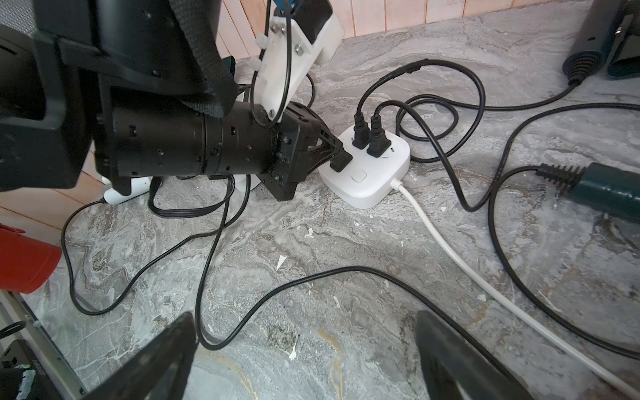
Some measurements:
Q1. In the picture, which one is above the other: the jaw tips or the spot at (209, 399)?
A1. In the picture, the jaw tips are above the spot at (209, 399).

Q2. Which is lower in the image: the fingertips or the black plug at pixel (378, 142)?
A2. The fingertips are lower in the image.

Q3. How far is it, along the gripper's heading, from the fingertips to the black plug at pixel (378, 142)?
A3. 20.3 centimeters or so.

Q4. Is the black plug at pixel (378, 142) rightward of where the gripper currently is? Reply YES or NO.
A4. YES

